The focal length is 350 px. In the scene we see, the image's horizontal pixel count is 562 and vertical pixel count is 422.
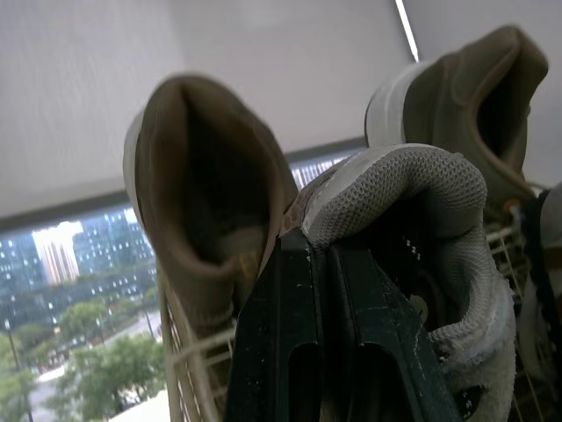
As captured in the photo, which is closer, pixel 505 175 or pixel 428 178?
pixel 428 178

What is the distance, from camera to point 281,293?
68 millimetres

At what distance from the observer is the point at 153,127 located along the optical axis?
135mm

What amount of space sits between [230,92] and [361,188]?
0.10m

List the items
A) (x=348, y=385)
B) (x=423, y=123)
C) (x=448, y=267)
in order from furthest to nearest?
(x=423, y=123) → (x=448, y=267) → (x=348, y=385)

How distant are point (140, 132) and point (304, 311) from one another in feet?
0.35

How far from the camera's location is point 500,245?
0.17 meters

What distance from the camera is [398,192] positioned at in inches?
3.38

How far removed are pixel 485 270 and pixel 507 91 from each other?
0.480ft

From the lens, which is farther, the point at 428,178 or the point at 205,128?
the point at 205,128

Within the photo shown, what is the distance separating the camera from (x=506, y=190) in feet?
0.55

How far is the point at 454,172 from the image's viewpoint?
8.5 cm

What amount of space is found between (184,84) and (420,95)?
13.8 cm

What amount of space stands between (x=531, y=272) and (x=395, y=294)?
0.13 m

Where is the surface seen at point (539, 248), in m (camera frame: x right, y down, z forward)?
(0.115, 0.017, 0.155)

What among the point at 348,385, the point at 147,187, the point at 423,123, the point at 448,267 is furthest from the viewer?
the point at 423,123

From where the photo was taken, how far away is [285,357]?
0.06m

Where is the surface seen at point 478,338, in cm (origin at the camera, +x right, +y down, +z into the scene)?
(4.2, 2.8, 7.4)

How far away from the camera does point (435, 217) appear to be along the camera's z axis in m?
0.10

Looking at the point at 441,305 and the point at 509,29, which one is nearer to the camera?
the point at 441,305

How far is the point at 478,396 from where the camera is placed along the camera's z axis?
0.08m

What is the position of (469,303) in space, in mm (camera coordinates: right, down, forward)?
(45, 23, 84)
